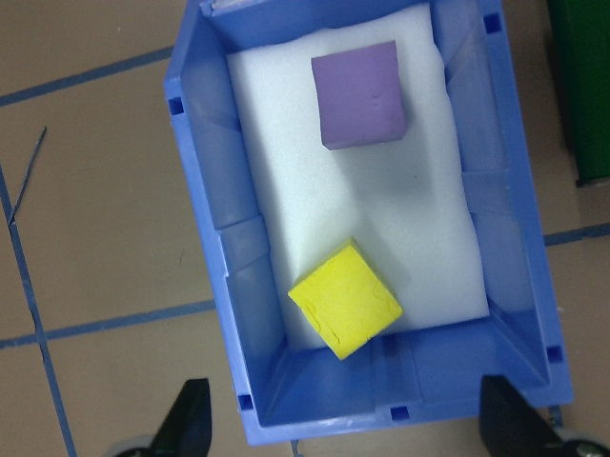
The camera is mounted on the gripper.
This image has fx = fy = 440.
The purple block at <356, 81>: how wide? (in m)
Roughly 0.056 metres.

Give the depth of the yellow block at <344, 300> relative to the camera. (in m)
Roughly 0.310 metres.

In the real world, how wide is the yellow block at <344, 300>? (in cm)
Roughly 5.8 centimetres.

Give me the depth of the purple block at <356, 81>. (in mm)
Roughly 300 millimetres.

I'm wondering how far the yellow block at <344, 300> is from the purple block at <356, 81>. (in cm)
Roughly 15.2 centimetres.

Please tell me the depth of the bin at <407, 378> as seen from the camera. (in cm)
Roughly 29.6 centimetres.

